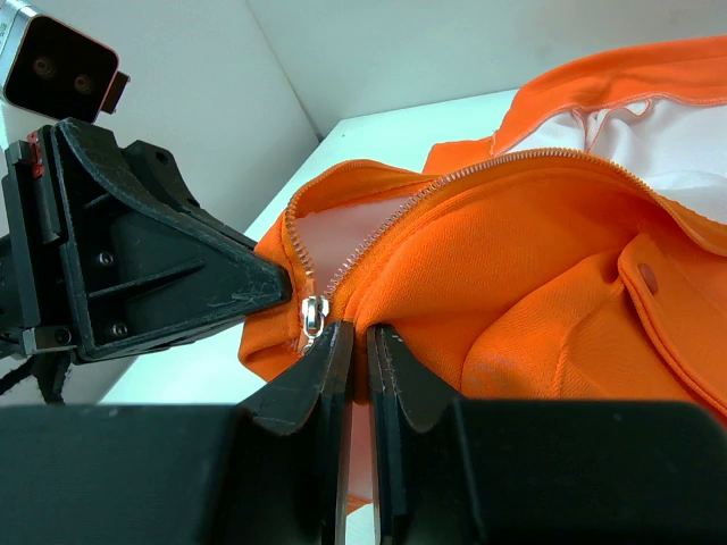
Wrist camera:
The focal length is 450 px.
What is the depth value of the small metal slider at (x=309, y=312)? Tell me briefly. Answer: Maybe 0.150 metres.
How far away from the viewer does the point at (x=299, y=302) sit? Tell me briefly. Answer: Close to 0.164 metres.
From the camera, how far is the point at (x=466, y=266)? Tell me briefly. Answer: It's about 0.163 metres away.
Tell me the distance between the small metal slider at (x=309, y=312) and the point at (x=299, y=302). Tell me briefly. Answer: Somewhere around 0.015 metres.
Which object lies further away from the lens, the point at (x=657, y=219) or the point at (x=272, y=82)? Tell me briefly. Answer: The point at (x=272, y=82) is farther.
What's the depth of the point at (x=310, y=385) in this frame? Tell me briefly. Answer: 0.089 metres or so.
How far off is the point at (x=272, y=82) from the point at (x=150, y=379)? Tell me briefly. Answer: I get 0.606 metres.
